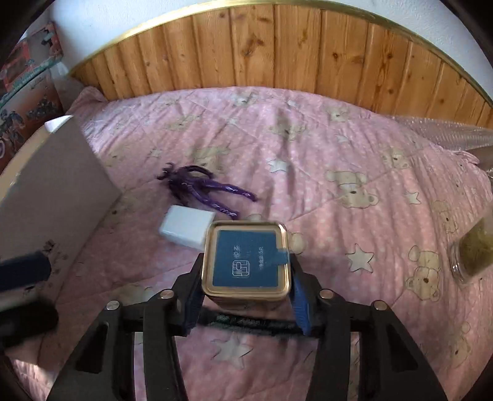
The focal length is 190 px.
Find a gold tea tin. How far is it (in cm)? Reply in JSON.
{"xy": [247, 267], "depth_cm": 9.7}
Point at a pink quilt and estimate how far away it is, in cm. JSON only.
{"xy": [372, 202], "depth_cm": 17.5}
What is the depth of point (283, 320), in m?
0.119
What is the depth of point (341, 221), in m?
0.165
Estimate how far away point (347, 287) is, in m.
0.129
